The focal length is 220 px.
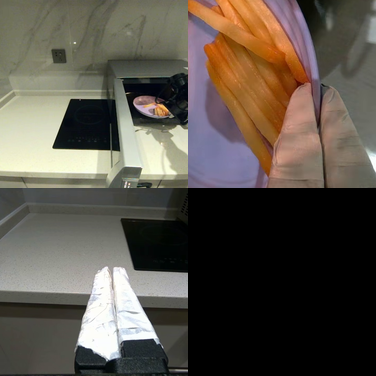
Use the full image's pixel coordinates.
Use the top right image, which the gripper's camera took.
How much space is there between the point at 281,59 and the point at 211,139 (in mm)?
104

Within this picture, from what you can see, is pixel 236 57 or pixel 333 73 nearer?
pixel 236 57

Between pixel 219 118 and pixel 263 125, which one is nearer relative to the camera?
pixel 263 125

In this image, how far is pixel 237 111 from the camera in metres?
0.157

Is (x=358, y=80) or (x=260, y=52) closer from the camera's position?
(x=260, y=52)

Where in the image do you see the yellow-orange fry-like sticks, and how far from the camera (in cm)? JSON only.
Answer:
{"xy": [243, 72], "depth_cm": 15.5}

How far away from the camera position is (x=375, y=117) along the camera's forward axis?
20.5 centimetres

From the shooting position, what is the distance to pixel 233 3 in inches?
6.01

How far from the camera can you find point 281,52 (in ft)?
0.450

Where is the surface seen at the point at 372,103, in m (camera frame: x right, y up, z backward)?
(0.086, -0.009, -0.204)

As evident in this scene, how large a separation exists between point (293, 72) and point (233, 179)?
0.355 ft

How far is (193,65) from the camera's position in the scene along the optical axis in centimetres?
19.2

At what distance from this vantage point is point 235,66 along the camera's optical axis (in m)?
0.158

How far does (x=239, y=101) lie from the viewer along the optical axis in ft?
0.518

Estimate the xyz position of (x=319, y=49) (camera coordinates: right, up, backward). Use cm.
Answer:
(3.7, 4.4, -21.7)

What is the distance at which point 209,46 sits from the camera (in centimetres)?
17.0

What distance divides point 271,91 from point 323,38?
9.6cm

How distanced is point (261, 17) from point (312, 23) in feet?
0.275
